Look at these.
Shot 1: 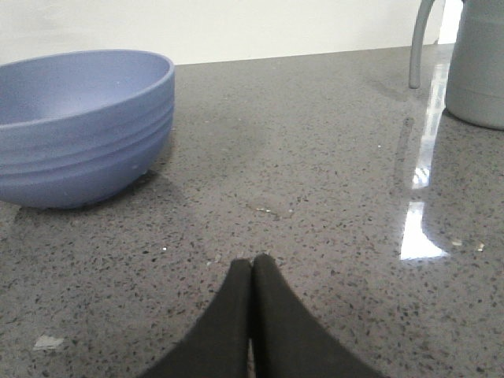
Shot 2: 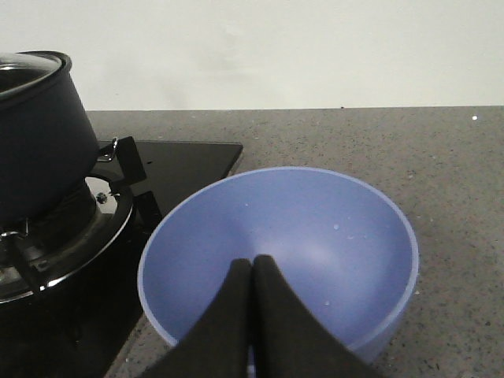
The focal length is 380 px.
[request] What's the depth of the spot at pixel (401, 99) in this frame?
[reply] 0.480m
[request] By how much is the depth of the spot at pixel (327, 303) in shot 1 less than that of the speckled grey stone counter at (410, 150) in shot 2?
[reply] 0.224m
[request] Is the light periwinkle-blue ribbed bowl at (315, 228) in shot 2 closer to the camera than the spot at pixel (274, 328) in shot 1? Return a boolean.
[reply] False
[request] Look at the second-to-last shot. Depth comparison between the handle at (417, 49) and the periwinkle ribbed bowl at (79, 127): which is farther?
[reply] The handle
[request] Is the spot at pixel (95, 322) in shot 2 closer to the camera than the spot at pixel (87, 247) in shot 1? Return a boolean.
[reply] False
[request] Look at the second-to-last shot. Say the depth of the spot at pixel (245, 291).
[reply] 0.091m
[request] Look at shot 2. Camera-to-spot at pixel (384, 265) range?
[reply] 0.219m
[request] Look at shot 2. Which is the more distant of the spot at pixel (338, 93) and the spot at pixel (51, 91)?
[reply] The spot at pixel (338, 93)
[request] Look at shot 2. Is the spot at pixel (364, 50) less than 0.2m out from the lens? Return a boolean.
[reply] False
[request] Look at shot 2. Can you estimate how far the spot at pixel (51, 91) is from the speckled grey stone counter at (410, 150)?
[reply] 0.327m
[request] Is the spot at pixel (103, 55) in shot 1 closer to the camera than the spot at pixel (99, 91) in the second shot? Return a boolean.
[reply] True
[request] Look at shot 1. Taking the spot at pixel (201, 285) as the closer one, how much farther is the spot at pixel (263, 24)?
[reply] 0.337m
